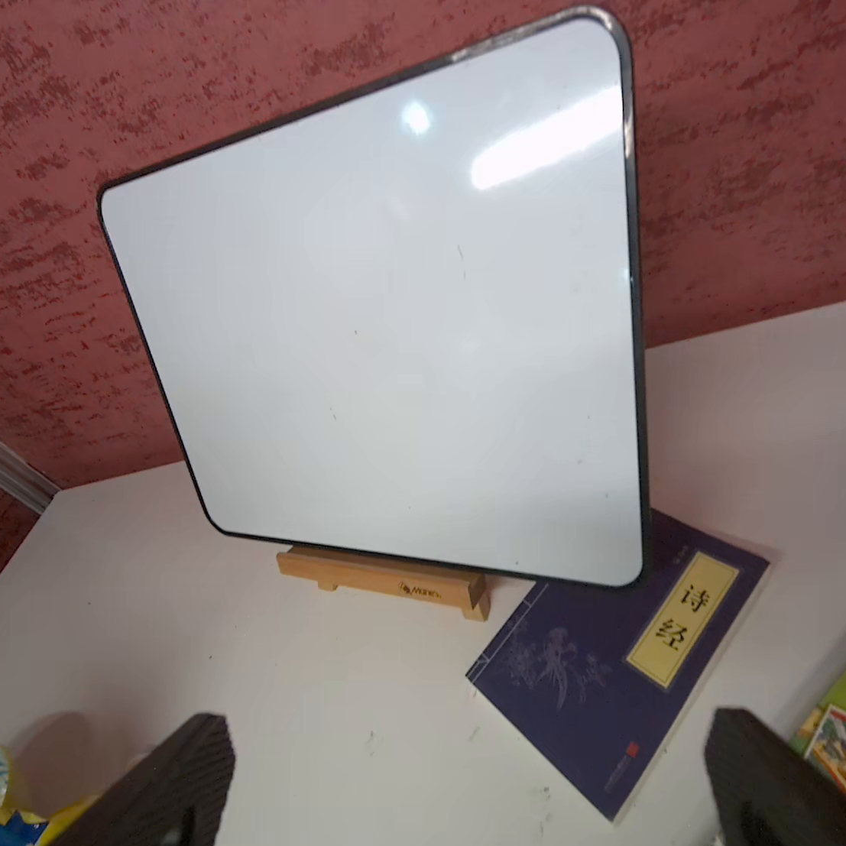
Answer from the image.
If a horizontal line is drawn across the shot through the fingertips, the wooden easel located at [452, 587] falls above it.
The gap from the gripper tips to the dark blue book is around 28.3 cm.
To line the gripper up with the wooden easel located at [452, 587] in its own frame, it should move 0.9 cm left and 16.1 cm down.
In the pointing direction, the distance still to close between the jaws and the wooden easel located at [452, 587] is 22.8 cm.
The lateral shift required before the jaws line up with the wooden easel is 0.9 cm left.
